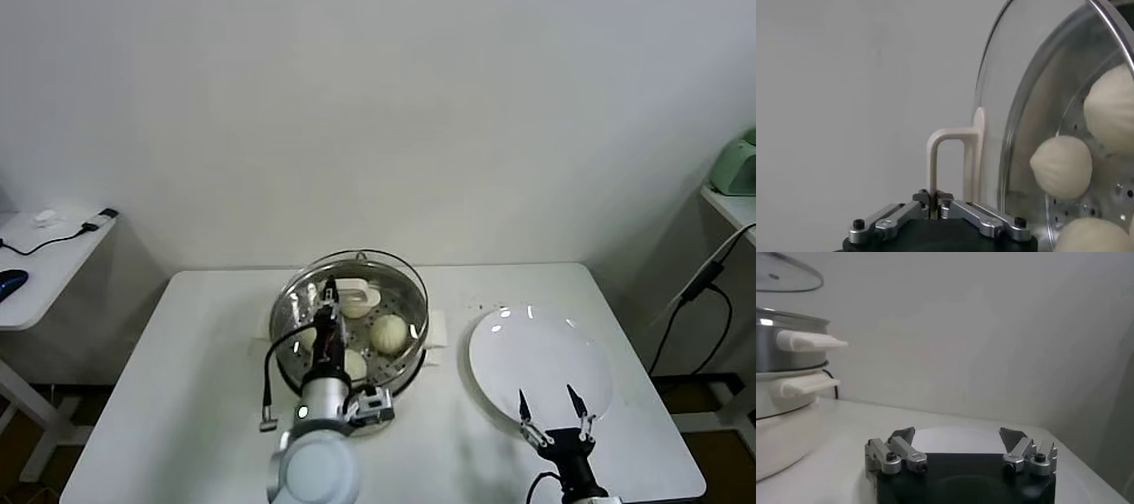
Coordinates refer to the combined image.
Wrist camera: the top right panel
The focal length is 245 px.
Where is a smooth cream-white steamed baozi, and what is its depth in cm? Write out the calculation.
Pixel: (1062, 166)
Edge pixels: (1052, 137), (1072, 197)
Span in the image = sqrt((1072 - 1052)^2 + (197 - 137)^2) = 63 px
Actual span: about 7.5 cm
Distance = focal length * actual span / span in the image = 245 * 7.5 / 63 = 29.2 cm
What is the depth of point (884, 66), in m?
0.540
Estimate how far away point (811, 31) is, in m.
0.522
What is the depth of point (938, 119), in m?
0.556
